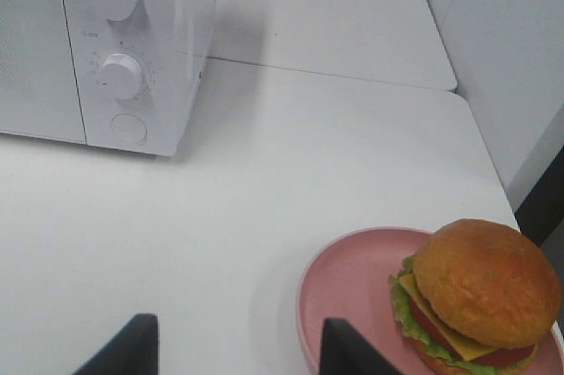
Which is in closer range of the fingertips, the salmon-pink plate @ [348, 289] or the burger @ [474, 293]?
Options: the salmon-pink plate | the burger
Answer: the burger
